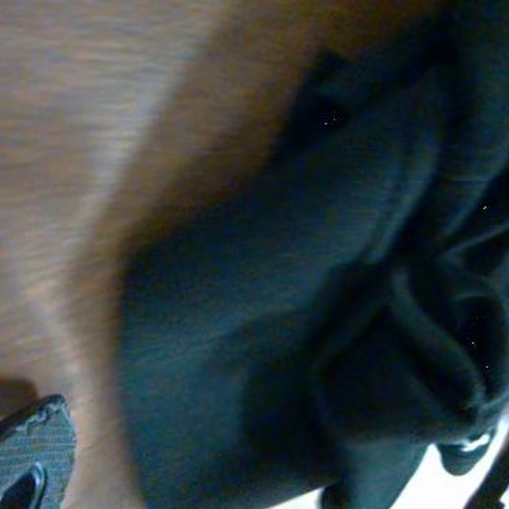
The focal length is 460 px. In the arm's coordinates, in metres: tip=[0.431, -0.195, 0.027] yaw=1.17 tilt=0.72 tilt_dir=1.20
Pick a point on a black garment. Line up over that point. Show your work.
Black garment: at (332, 310)
Spot straight below the gripper: (221, 355)
Error right in the image ≈ 0.029 m
Error up in the image ≈ 0.007 m
Image right, in the arm's axes = (cos(yaw), sin(yaw)) = (cos(1.17), sin(1.17)) = (0.390, 0.921)
Image up, in the arm's axes = (-sin(yaw), cos(yaw)) = (-0.921, 0.390)
Move = error right · image right + error up · image up = 0.029 · (0.390, 0.921) + 0.007 · (-0.921, 0.390) = (0.005, 0.029) m
New position = tip + move = (0.431, -0.195) + (0.005, 0.029) = (0.436, -0.166) m
Length of the move = √(0.005² + 0.029²) = 0.029 m
Lined up to begin with (within 0.02 m)? 0.029 ≥ 0.02, so no
